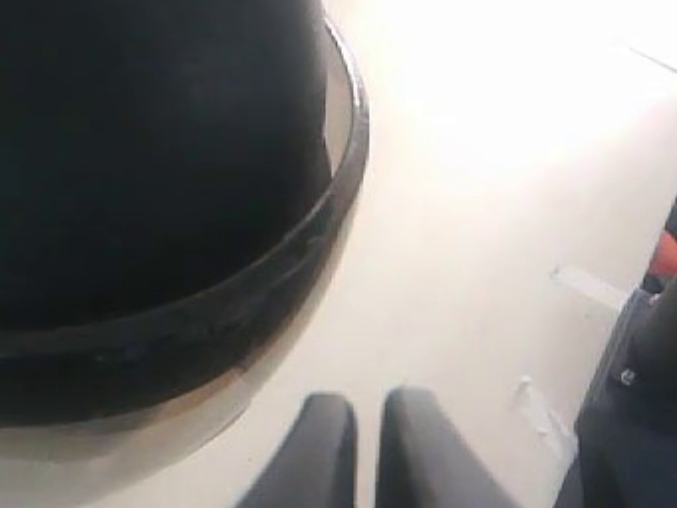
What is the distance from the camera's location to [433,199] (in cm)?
69.1

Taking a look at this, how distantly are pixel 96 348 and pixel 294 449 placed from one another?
0.409ft

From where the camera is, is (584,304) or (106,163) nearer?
(106,163)

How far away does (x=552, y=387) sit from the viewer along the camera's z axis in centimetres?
59.9

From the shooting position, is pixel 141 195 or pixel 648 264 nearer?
pixel 141 195

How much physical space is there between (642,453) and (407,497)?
0.518 m

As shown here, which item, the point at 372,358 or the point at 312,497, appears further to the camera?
the point at 372,358

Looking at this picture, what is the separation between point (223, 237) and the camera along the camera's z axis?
9.00 inches

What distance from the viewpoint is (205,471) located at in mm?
516

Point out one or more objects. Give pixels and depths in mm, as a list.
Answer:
- helmet [0, 54]: 193 mm

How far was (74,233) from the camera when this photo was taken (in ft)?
0.681

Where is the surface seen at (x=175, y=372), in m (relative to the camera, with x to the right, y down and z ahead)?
(-0.039, 0.028, 0.237)

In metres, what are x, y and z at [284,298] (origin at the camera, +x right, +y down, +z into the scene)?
(-0.014, 0.011, 0.248)

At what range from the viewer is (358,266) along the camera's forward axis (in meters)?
0.632

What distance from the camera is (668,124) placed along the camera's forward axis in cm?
82.1

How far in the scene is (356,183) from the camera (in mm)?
270

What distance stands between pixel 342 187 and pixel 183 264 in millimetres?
57

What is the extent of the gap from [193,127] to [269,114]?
23mm
